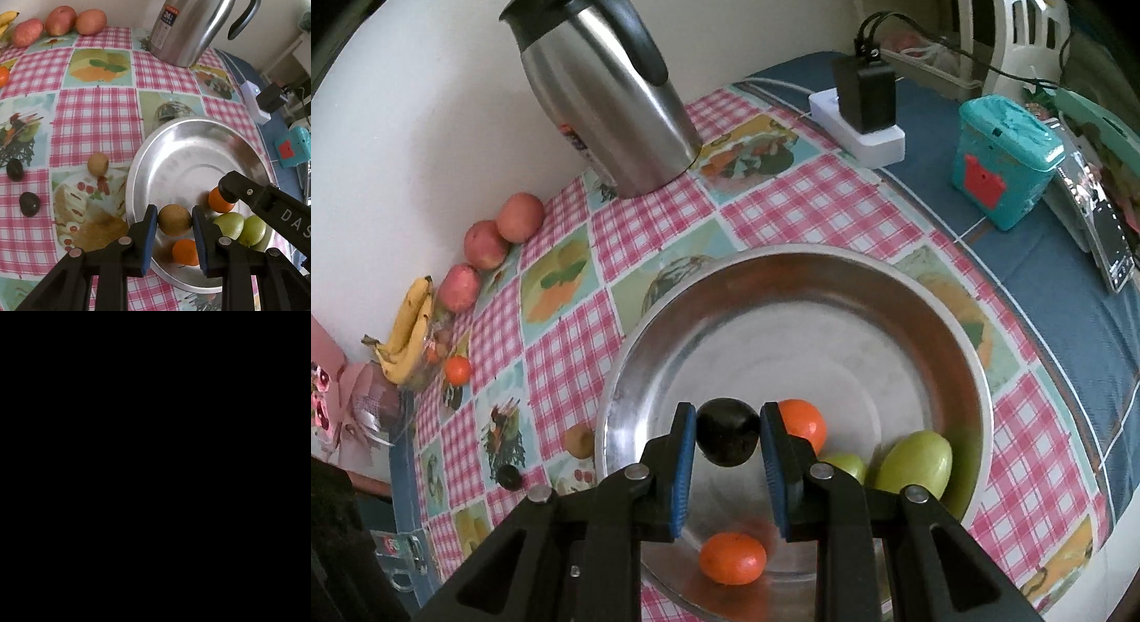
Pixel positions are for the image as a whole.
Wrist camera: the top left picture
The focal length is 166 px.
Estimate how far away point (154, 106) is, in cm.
24.2
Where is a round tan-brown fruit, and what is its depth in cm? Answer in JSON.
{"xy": [174, 220], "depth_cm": 10.8}
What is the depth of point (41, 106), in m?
0.170
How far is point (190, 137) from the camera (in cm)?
23.5
